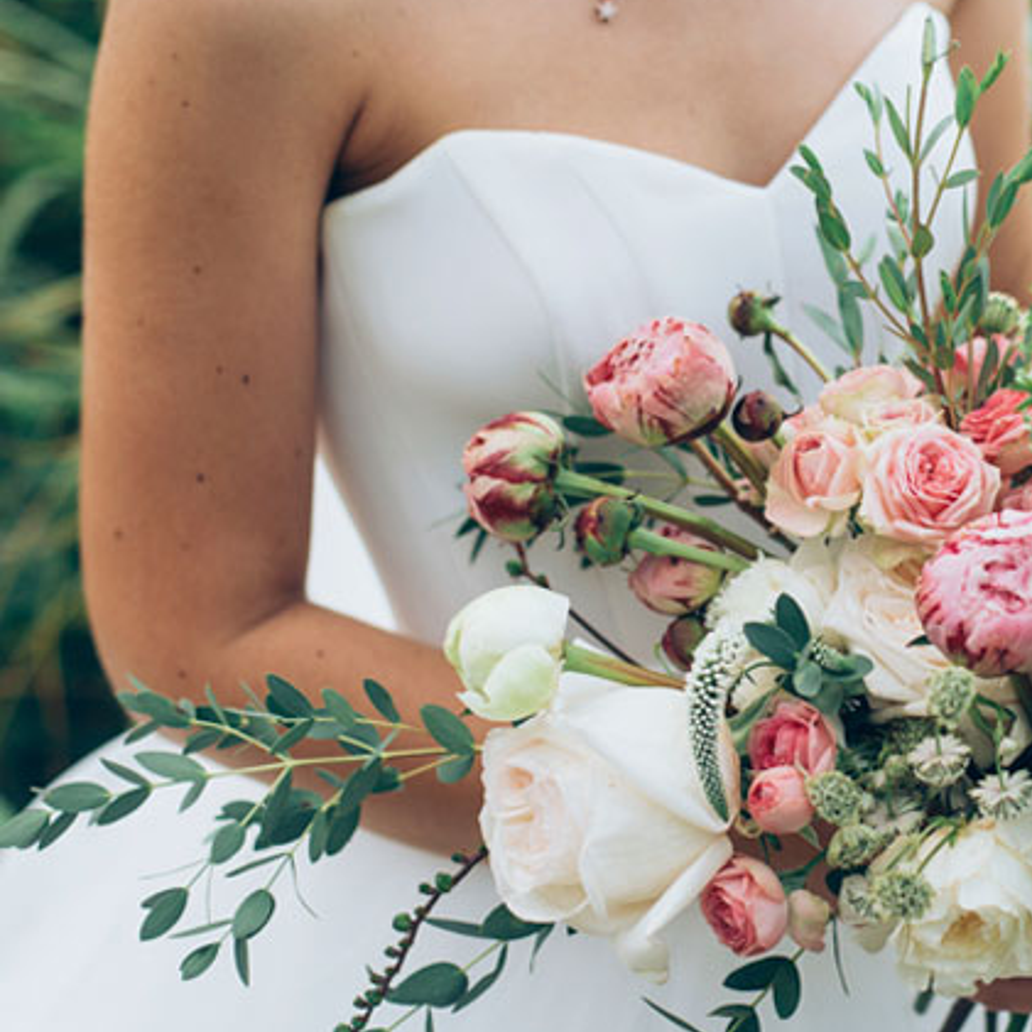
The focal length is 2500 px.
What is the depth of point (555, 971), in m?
1.09
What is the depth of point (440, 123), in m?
1.07
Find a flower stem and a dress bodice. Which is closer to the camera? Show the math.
Flower stem: pixel (658, 511), depth ≈ 89.6 cm
Dress bodice: pixel (547, 307), depth ≈ 106.6 cm
Comparison: 89.6 < 106.6
Closer: flower stem
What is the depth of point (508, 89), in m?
1.08
